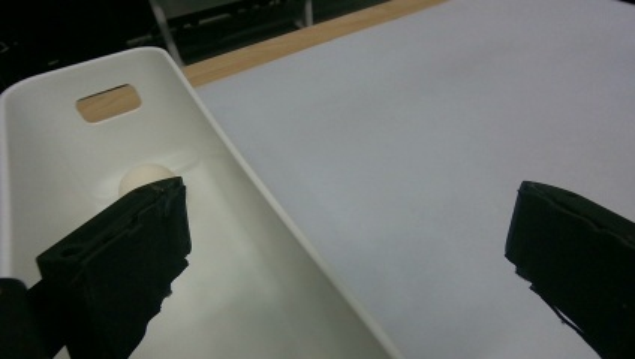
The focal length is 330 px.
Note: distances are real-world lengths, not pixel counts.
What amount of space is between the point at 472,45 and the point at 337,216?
1.023 feet

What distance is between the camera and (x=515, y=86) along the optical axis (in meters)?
0.342

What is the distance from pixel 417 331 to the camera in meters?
0.183

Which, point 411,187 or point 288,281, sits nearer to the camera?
point 288,281

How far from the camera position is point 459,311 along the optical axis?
0.621ft

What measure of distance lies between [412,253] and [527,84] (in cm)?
25.4

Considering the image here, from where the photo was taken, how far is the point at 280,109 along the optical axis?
33.1 cm

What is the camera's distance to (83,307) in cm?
5.6

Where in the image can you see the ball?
(146,177)

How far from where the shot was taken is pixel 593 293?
6.5 cm

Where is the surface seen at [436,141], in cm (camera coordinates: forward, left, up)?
(28.9, -10.6, 3.4)

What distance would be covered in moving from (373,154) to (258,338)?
16.9 centimetres

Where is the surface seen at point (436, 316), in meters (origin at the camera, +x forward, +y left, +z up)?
(0.188, -0.069, -0.079)

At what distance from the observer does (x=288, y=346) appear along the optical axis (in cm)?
18.0

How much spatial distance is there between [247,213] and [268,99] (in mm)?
165

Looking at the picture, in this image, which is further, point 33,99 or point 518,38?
point 518,38

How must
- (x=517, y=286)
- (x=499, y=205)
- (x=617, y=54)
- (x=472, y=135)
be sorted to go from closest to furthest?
(x=517, y=286), (x=499, y=205), (x=472, y=135), (x=617, y=54)

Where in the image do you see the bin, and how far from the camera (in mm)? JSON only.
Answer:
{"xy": [247, 180], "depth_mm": 147}

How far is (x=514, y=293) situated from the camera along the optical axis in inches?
7.66
